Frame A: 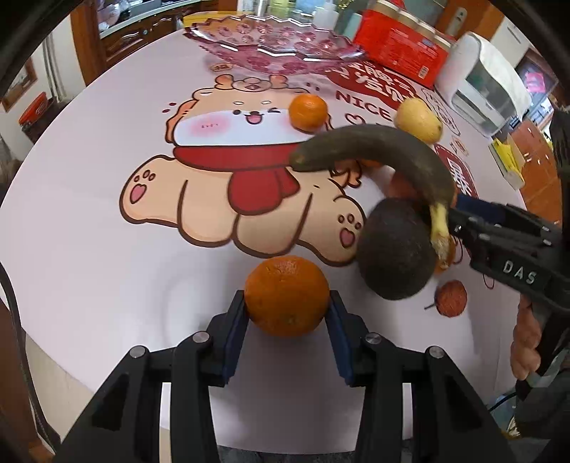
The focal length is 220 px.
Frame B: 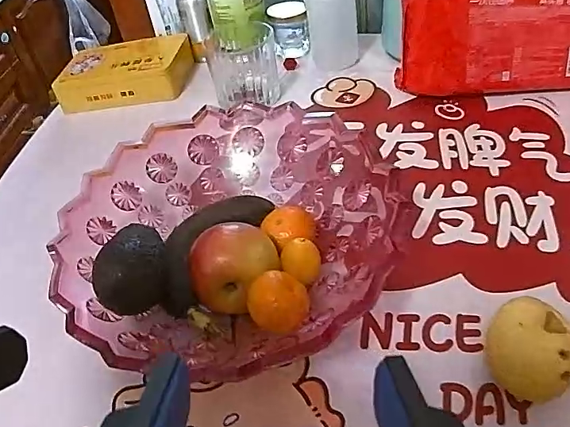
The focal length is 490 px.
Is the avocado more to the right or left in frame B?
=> Left
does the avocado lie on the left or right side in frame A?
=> Right
